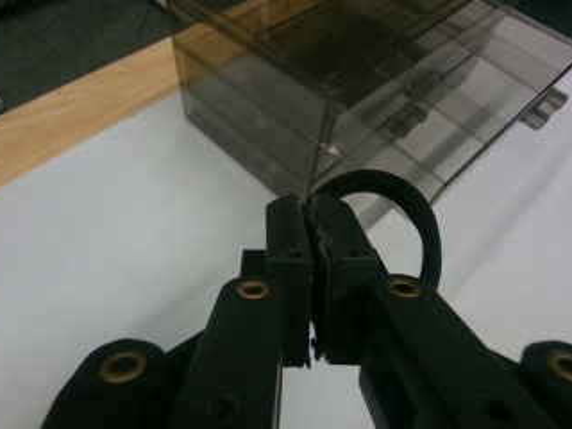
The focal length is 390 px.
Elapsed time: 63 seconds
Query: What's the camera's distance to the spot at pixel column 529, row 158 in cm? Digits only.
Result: 32.5
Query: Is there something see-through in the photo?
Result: Yes, there is a see-through, smoky-tinted plastic box.
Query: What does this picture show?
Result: It shows a black gripper over a white surface in front of a tinted transparent plastic box with an open drawer.
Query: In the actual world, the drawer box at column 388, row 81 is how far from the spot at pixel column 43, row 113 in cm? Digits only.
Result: 29.4
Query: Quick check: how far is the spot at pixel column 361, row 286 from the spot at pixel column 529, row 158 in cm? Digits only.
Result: 31.3
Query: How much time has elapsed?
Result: 63 seconds
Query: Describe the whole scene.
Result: A black robotic gripper with brass-coloured rings at its joints points at a white surface, its jaws close together. Beyond it sits a smoky transparent plastic drawer unit with a drawer pulled open. A strip of light wood edges the surface, with a dark floor past it.
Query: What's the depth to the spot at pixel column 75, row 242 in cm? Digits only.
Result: 24.8
